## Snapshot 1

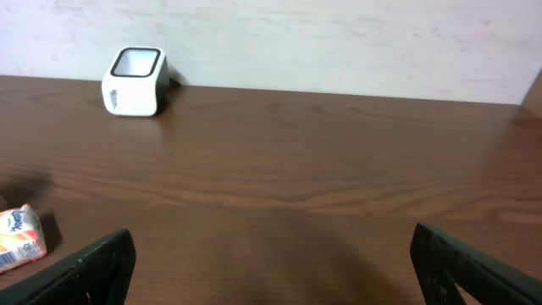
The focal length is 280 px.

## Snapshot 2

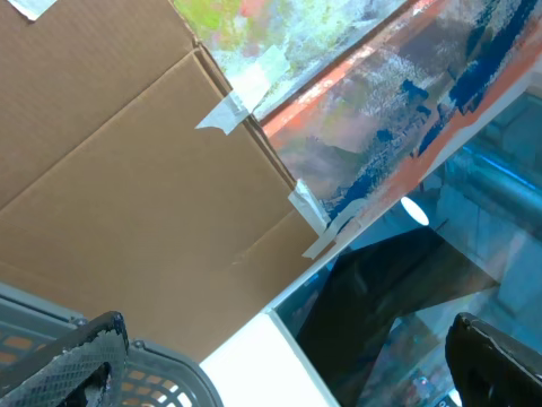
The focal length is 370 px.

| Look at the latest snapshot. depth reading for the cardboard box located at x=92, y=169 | 0.476 m |
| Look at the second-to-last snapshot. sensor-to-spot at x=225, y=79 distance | 0.573 m |
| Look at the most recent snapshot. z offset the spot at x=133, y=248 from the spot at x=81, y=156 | 0.127 m |
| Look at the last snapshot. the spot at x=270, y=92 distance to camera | 0.552 m |
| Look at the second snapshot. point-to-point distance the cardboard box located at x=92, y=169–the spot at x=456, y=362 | 0.482 m |
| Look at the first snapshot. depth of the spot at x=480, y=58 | 0.528 m |
